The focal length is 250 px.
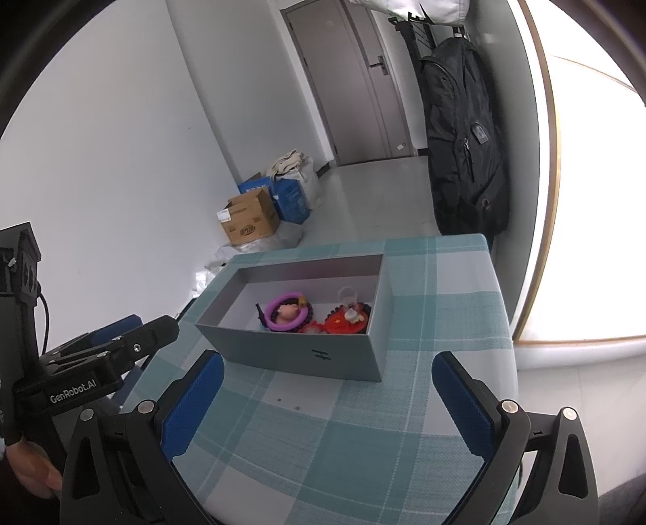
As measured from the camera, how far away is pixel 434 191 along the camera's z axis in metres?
0.488

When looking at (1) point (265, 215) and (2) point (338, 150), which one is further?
(2) point (338, 150)

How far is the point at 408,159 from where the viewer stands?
2.138 m

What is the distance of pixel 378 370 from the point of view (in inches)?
7.18

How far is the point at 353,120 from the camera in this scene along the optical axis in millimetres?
2131

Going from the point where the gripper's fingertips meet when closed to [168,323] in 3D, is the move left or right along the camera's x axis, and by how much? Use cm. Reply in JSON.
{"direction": "left", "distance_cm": 11.0}

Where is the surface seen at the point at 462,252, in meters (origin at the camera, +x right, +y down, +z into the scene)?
(0.170, -0.036, 0.283)

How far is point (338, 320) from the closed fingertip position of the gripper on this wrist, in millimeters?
115

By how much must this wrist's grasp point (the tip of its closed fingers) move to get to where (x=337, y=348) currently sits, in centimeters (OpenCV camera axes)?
(0.5, 1.1, 4.2)

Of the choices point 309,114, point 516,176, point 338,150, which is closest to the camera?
point 516,176

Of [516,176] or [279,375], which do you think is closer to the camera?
[279,375]

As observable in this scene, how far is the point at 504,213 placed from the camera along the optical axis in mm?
401

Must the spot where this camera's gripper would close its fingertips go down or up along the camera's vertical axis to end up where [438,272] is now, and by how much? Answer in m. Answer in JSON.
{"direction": "up", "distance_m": 0.046}

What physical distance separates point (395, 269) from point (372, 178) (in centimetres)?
182.3

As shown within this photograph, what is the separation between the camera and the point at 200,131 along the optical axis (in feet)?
3.493

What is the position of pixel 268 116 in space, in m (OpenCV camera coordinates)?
(-0.473, -1.272, 1.588)

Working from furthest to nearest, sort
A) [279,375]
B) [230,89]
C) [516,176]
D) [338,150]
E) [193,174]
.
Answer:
1. [338,150]
2. [230,89]
3. [193,174]
4. [516,176]
5. [279,375]

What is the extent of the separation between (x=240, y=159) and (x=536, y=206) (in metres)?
1.596

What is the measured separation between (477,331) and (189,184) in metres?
1.337

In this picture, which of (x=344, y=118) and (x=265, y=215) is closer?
(x=265, y=215)

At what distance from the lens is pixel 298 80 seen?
6.244 ft

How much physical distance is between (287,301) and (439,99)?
408 millimetres

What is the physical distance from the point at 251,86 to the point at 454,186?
5.852 feet

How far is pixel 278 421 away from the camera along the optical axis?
0.188 metres

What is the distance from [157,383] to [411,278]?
35.9 cm

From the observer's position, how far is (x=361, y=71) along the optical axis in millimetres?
1729

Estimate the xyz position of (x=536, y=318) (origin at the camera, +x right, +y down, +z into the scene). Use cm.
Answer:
(42.1, 7.8, 37.0)
